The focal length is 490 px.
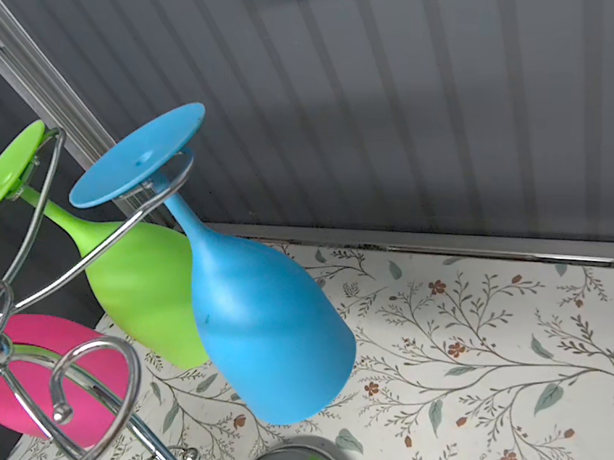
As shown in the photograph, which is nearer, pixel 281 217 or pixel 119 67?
pixel 119 67

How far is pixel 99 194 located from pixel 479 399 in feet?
1.171

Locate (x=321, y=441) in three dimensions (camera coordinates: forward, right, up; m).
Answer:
(0.461, 0.013, -0.195)

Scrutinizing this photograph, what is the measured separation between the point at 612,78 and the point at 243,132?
0.394 metres

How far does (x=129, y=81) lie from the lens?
0.644 metres

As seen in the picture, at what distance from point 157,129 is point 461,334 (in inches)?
13.67

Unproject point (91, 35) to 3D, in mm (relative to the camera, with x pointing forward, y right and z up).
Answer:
(613, -259, 216)

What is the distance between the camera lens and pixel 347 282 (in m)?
0.580

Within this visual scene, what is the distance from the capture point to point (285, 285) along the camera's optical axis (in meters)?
0.270

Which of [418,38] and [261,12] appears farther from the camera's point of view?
[261,12]

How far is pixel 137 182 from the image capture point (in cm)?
20.4

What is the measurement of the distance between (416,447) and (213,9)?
0.438 meters

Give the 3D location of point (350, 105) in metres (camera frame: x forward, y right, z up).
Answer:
(0.516, 0.045, 0.119)

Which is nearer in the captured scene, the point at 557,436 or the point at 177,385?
the point at 557,436

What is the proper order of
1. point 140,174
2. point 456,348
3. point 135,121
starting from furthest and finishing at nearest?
1. point 135,121
2. point 456,348
3. point 140,174

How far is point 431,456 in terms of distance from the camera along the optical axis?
409 mm

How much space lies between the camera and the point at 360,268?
1.921 feet

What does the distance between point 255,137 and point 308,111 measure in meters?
0.098

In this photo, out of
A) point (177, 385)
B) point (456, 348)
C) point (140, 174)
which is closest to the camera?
point (140, 174)

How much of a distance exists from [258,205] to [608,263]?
1.488ft

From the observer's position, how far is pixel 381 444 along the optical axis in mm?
435

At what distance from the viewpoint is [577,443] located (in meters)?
0.368

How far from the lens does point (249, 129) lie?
614mm
